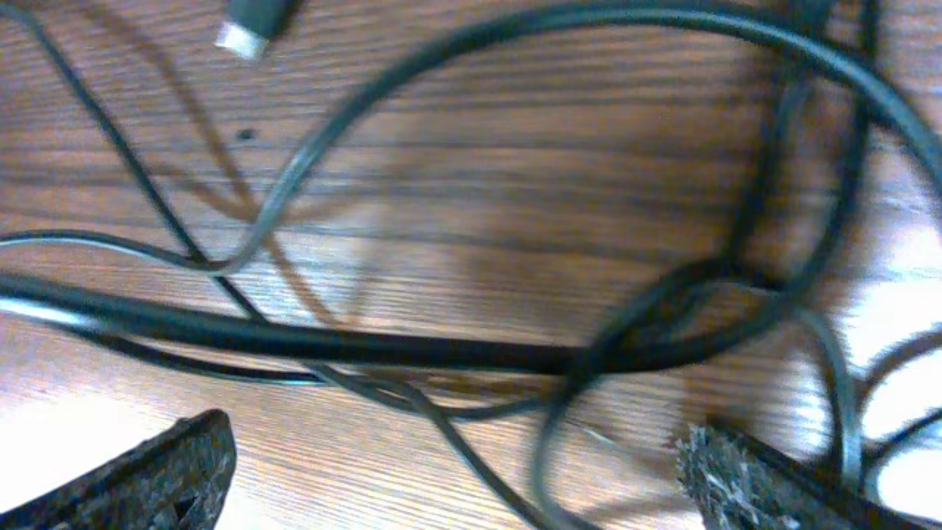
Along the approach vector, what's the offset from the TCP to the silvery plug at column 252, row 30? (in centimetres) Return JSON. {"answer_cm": 4.3}
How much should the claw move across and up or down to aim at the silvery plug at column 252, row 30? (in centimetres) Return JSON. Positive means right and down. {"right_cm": -4.7, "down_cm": -7.4}
